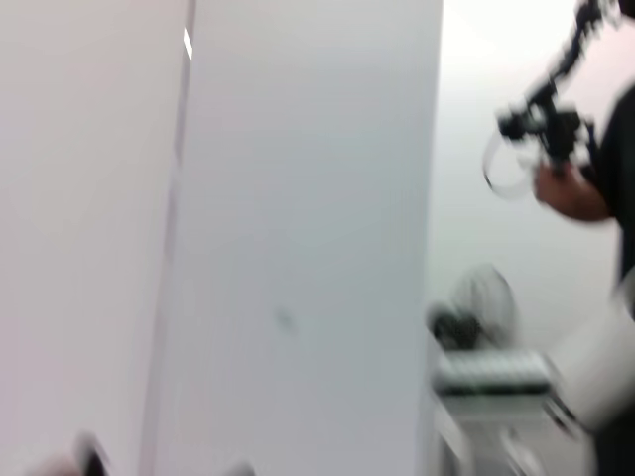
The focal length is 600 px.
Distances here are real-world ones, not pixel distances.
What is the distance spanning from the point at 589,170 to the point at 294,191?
17.54 inches

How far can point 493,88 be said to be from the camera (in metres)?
2.131

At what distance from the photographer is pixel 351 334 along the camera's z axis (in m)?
0.854

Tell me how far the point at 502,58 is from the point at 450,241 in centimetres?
66.7

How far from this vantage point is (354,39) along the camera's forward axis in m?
0.897

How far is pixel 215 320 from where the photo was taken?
918 mm

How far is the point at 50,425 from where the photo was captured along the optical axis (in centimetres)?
74.2

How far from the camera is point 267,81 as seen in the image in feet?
3.055

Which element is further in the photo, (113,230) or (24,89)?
(113,230)

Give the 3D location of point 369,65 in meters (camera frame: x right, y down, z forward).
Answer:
(0.085, -0.255, 0.885)

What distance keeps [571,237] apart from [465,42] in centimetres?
78.0

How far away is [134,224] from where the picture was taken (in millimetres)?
875

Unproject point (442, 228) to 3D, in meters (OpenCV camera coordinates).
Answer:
(0.462, -0.042, 2.132)

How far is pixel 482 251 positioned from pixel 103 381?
5.041 feet

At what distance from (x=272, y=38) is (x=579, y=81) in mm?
1514

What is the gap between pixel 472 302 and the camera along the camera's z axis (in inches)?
81.78

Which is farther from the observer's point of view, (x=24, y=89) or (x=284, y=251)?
(x=284, y=251)

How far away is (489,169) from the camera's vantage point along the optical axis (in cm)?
210.8

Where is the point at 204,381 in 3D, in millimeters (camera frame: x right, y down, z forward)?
(-159, 212, 912)

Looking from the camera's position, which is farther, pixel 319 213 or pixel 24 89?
pixel 319 213

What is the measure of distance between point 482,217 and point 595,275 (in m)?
0.400
